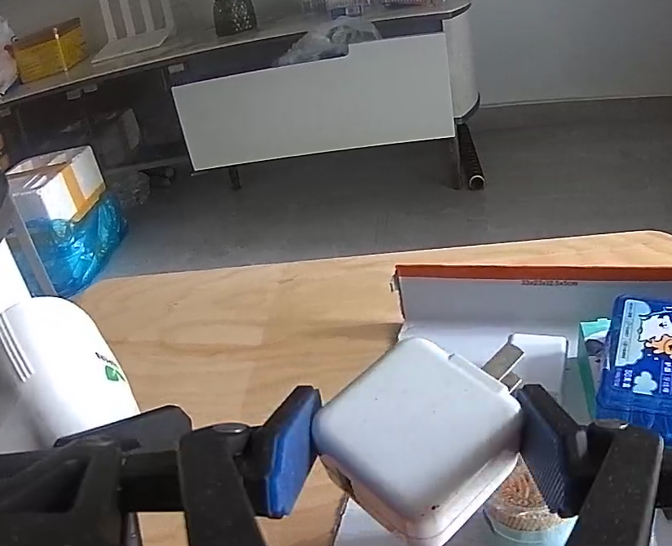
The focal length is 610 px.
the low white TV cabinet at 322,99 camera range: 115.2 cm
white square charger in frame: YES
depth of the surface at 333,348: 42.8 cm
the surface at 636,82 depth from viewpoint: 143.0 cm
